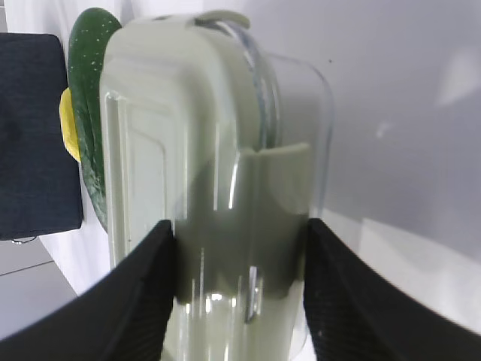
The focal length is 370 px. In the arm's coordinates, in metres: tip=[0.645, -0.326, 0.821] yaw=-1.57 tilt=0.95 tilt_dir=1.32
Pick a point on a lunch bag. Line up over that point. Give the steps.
Lunch bag: at (34, 135)
Where the gripper would land: (238, 244)
Error right in the picture ~ -0.373 m
Error up in the picture ~ -0.007 m (measured parallel to the ground, though from here the point appears above the landing spot)
Picture right, in the arm's axes = (cos(yaw), sin(yaw)) = (cos(-1.57), sin(-1.57)) = (0.001, -1.000)
Picture up, in the arm's axes = (-sin(yaw), cos(yaw)) = (1.000, 0.001)
Move = error right * picture right + error up * picture up = -0.373 * (0.001, -1.000) + (-0.007) * (1.000, 0.001) = (-0.007, 0.373) m
Target = tip + move = (0.645, -0.326) + (-0.007, 0.373) = (0.638, 0.047) m
Distance to move = sqrt((-0.007)**2 + 0.373**2) = 0.373 m
Lined up already (within 0.02 m)? 0.373 >= 0.02, so no
